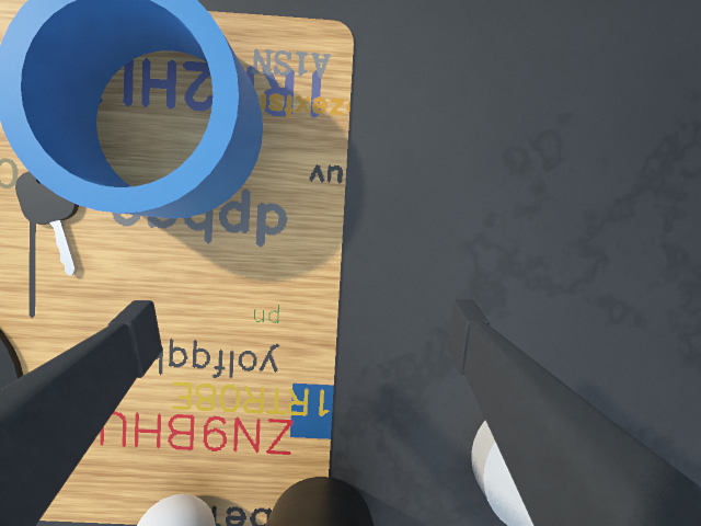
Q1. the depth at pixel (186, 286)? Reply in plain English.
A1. Somewhere near 210 mm.

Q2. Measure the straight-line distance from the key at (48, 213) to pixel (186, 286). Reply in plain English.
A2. approx 79 mm

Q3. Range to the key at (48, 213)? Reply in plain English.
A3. Around 202 mm.

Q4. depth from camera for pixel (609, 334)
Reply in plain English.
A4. Depth: 218 mm.

